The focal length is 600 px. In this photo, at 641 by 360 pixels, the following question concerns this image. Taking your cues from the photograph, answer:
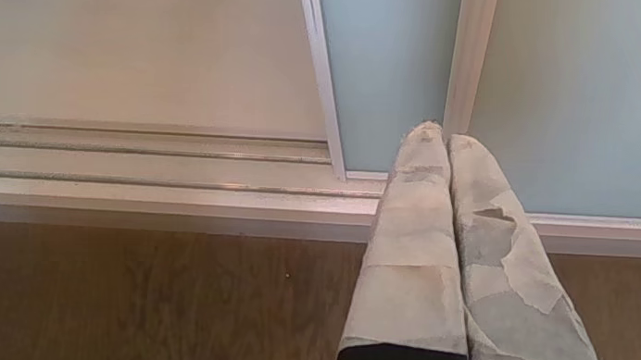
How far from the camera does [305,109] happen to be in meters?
0.74

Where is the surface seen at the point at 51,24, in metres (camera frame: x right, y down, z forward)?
(-0.351, -0.205, 0.830)

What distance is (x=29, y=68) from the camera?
80.2 centimetres

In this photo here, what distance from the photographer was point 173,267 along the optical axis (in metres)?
0.74

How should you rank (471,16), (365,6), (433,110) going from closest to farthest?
(471,16), (365,6), (433,110)

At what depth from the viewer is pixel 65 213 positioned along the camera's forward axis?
0.76 metres

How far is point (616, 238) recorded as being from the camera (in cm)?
65.7

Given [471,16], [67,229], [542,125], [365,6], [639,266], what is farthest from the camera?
[67,229]

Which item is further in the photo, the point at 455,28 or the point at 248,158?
the point at 248,158

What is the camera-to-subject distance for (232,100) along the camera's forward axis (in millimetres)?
756

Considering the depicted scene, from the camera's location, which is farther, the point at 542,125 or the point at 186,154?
the point at 186,154

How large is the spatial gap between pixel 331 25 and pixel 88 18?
19.11 inches

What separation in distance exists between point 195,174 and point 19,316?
0.26m

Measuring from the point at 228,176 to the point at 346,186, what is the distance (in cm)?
13.9

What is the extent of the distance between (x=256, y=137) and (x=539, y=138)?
34.9 cm

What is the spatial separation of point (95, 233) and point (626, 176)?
2.023 feet

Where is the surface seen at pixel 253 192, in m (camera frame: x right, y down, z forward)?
(-0.075, 0.015, 0.704)

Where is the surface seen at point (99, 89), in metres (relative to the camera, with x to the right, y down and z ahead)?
(-0.271, -0.113, 0.778)

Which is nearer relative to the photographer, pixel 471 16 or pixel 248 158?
pixel 471 16

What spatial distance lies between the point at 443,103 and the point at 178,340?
408 millimetres

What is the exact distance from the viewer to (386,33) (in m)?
0.47

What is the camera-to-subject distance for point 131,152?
0.74m

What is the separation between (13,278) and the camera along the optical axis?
0.76m
